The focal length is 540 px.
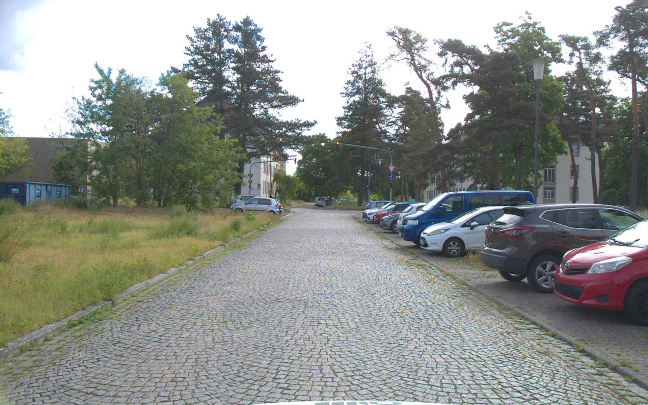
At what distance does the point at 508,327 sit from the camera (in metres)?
7.33

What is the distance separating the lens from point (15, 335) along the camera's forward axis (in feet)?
19.1

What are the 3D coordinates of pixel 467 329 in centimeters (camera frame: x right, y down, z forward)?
(172, 156, 682)

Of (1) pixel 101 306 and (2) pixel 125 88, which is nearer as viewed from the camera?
(1) pixel 101 306

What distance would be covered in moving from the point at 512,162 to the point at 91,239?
57177mm

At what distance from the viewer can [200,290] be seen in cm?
936

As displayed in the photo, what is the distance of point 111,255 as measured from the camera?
44.8 feet

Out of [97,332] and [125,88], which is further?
[125,88]

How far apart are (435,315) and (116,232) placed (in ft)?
47.3

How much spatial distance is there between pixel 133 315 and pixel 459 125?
40.3m

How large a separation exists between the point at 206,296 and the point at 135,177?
31.0m

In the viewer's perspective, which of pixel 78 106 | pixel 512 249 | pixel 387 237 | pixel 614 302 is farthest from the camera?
pixel 78 106

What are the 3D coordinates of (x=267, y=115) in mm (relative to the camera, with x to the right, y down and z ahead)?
(-7430, -9638, 65582)

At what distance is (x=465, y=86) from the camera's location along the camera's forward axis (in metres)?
41.5

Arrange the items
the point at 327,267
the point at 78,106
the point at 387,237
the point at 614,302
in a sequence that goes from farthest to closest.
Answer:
the point at 78,106 → the point at 387,237 → the point at 327,267 → the point at 614,302

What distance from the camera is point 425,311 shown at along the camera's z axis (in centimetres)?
784

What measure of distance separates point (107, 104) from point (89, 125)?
1.91 meters

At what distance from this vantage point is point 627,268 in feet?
24.1

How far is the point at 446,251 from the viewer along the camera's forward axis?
16383 millimetres

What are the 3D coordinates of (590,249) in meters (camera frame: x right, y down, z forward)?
(4.05, 0.74, 8.43)

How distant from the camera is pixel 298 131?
212ft

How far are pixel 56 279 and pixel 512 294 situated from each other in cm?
774

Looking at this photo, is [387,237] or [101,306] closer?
[101,306]
